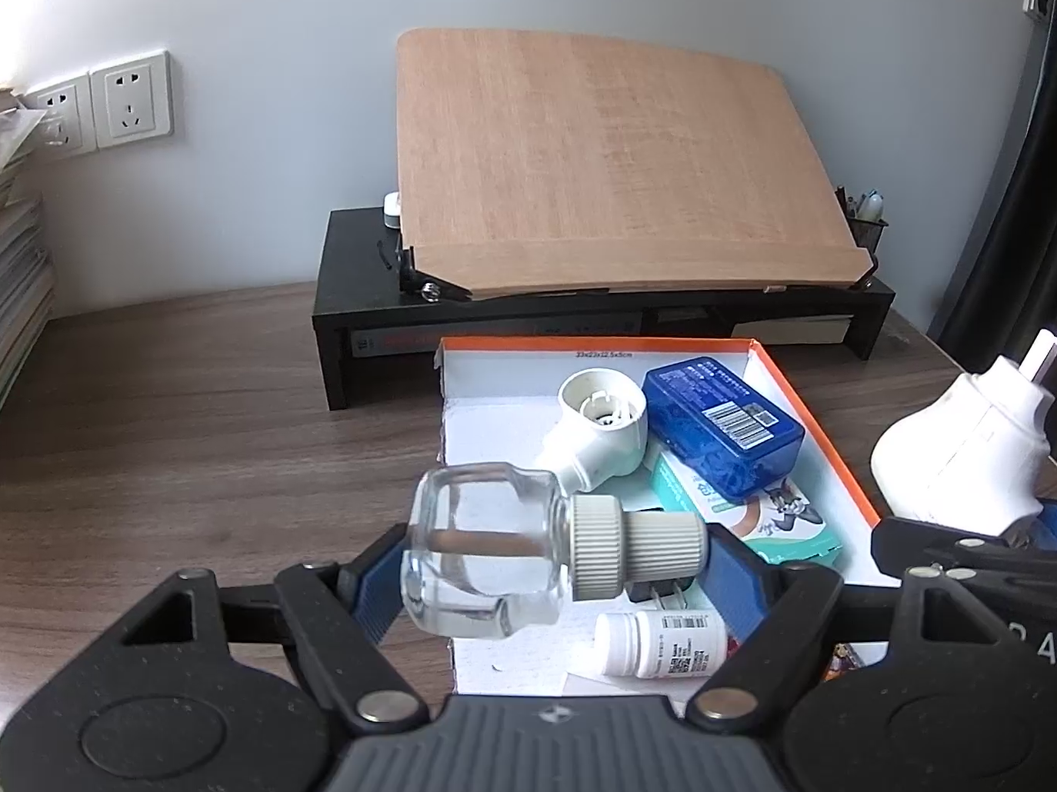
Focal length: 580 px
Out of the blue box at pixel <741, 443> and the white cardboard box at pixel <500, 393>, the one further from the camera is the white cardboard box.
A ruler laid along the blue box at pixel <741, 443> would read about 98 mm.
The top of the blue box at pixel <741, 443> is 68 mm above the table.
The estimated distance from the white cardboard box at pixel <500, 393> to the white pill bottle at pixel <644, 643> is 218 mm.
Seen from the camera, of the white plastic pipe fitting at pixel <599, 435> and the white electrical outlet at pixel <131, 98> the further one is the white electrical outlet.
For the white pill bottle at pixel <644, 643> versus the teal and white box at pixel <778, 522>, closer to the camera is the white pill bottle.
